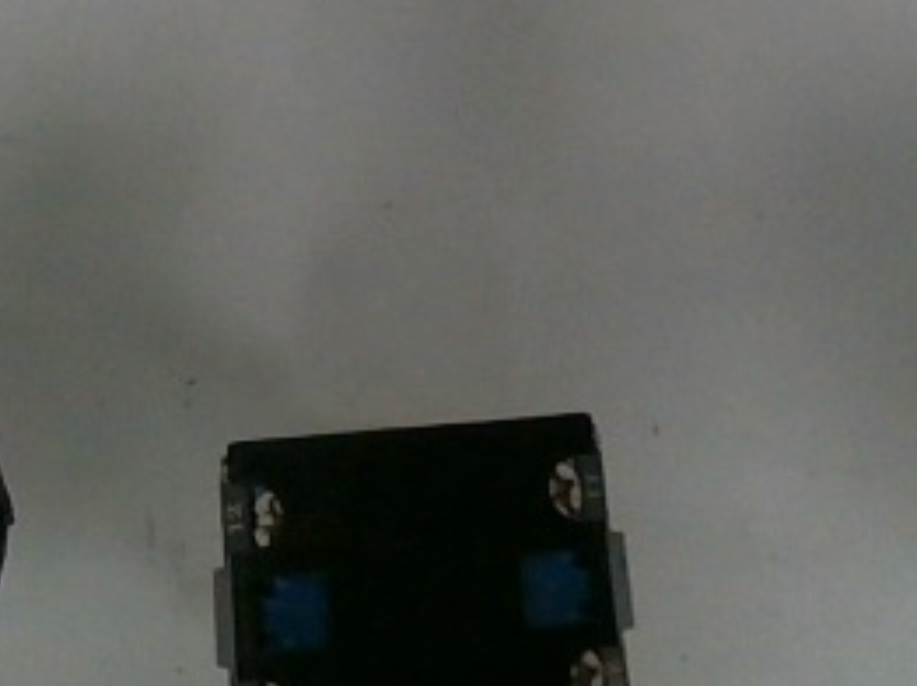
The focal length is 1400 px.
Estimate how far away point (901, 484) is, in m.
0.192
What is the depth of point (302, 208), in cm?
20.1
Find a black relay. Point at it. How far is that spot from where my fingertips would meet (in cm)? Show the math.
Where the fingertips would meet: pixel (548, 457), depth ≈ 10.2 cm
Black relay: pixel (428, 603), depth ≈ 11.6 cm
Forward = object depth − fingertip depth = 11.6 − 10.2 = 1.4 cm
Right of the fingertips ≈ -0.9 cm
Down from the fingertips ≈ 1.5 cm
Distance = √(forward² + right² + down²) = √(1.4² + (-0.9)² + 1.5²) = 2.2 cm
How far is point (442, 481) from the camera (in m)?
0.120
